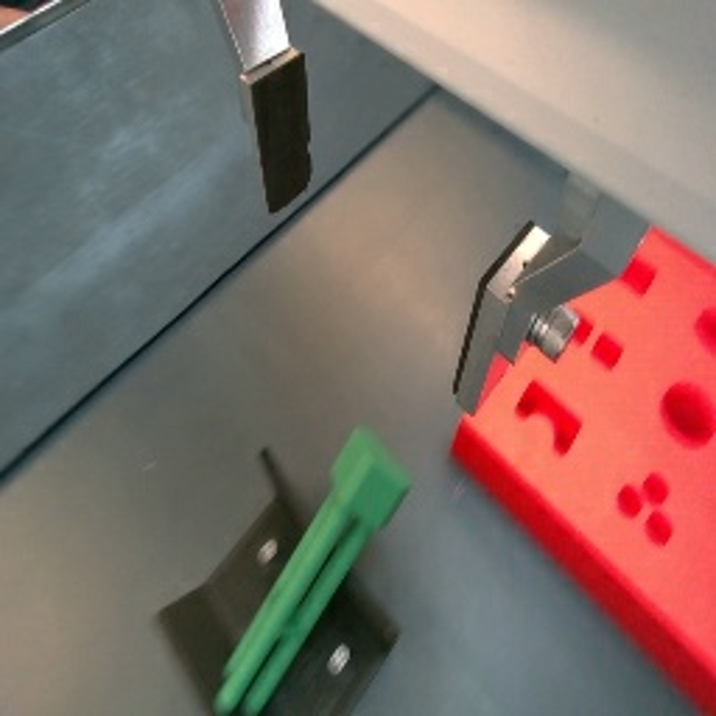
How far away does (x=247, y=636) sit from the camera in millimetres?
275

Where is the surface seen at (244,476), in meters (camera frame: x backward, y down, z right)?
(-0.355, 0.073, -0.085)

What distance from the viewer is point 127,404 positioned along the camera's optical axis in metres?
0.382

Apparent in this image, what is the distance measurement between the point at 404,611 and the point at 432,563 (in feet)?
0.110

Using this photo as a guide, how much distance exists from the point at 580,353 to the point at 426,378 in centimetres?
12.3

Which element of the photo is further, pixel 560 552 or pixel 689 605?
pixel 560 552

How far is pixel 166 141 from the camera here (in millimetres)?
397

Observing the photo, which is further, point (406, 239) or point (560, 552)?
point (406, 239)

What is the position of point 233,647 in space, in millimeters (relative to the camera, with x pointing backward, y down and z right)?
(-298, 150, -80)

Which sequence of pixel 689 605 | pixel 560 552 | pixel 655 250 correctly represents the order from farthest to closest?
pixel 655 250 → pixel 560 552 → pixel 689 605

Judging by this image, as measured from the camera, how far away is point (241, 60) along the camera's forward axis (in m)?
0.136

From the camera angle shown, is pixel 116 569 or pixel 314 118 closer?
pixel 116 569

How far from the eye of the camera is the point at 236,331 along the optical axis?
0.409 metres

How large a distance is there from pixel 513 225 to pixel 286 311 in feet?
0.797

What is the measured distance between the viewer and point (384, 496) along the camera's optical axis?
0.244 m

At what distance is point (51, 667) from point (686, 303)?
524 mm

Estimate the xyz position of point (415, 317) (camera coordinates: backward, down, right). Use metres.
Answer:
(-0.411, -0.029, 0.062)

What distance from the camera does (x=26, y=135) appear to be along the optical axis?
1.149ft

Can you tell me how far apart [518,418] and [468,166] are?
25.8cm

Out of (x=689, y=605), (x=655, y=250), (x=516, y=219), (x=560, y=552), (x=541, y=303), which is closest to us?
(x=541, y=303)

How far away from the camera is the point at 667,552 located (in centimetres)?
27.8

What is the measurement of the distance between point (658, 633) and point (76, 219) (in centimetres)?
49.1

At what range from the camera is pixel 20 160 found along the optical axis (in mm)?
350
